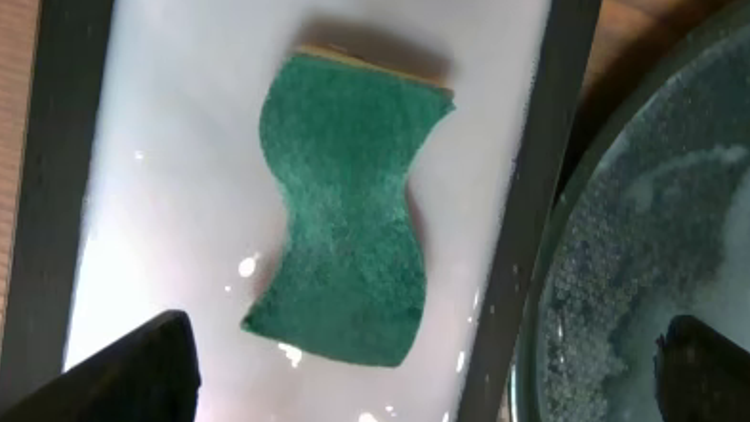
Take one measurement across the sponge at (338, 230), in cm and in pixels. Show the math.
Actual size: about 11.4 cm
Opposite edges: (322, 353), (362, 63)
Apparent size = sqrt((362 - 322)^2 + (353 - 63)^2) = 293 px
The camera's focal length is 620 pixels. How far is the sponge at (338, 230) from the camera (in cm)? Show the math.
Depth = focal length * actual size / apparent size = 620 * 11.4 / 293 = 24.1 cm
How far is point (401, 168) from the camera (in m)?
0.235
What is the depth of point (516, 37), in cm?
25.4
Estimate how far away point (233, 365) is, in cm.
26.6
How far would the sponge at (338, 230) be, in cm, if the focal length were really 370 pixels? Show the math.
Depth = focal length * actual size / apparent size = 370 * 11.4 / 293 = 14.4 cm
